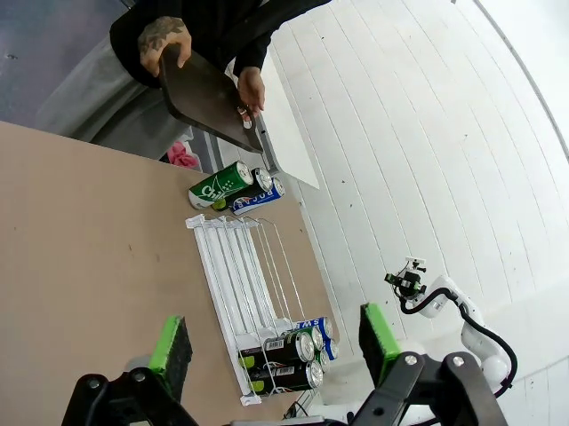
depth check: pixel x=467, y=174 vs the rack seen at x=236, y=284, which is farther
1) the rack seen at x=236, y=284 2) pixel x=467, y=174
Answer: 2
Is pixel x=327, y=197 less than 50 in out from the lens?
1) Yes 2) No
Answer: 2
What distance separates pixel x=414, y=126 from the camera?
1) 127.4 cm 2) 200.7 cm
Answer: 2
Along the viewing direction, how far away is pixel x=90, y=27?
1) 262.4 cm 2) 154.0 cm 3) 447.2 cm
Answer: 2
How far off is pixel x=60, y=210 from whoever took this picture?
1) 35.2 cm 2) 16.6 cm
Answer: 1
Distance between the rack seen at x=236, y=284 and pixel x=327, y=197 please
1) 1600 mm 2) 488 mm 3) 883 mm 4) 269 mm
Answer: 1
